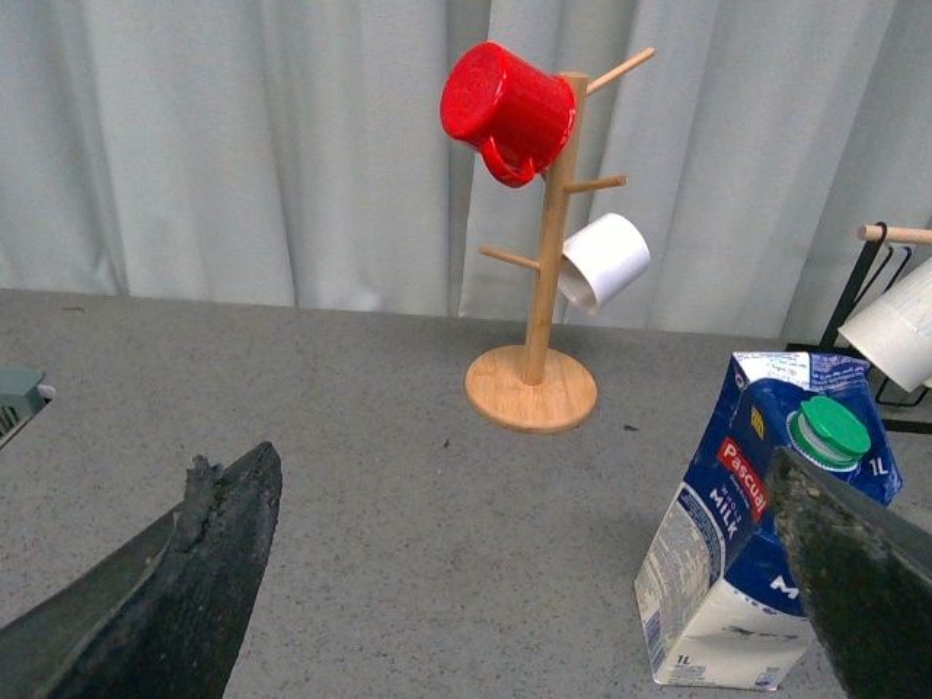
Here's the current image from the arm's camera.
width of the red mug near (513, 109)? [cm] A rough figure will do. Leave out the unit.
9

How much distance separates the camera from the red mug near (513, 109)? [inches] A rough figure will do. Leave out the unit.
15

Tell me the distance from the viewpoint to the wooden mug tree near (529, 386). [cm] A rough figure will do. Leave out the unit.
57

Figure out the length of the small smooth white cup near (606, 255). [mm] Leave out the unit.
87

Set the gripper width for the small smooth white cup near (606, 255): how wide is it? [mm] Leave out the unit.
62

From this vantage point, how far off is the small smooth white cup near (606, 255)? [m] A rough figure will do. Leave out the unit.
0.50

